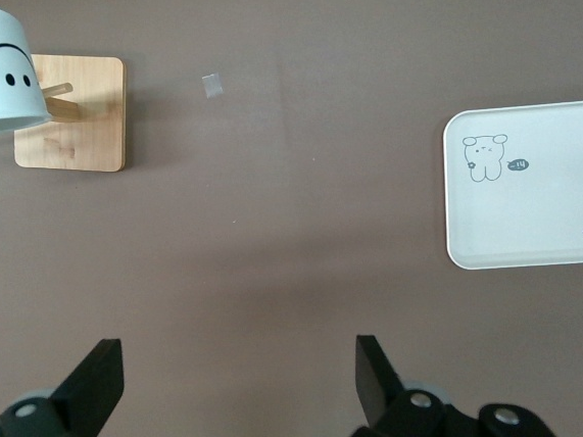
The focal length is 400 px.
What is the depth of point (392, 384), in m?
0.115
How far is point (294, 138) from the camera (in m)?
0.554
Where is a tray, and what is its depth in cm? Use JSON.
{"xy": [516, 160], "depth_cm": 53.6}
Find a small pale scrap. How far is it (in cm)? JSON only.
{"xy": [212, 80], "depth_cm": 55.3}
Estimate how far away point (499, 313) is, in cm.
56.2
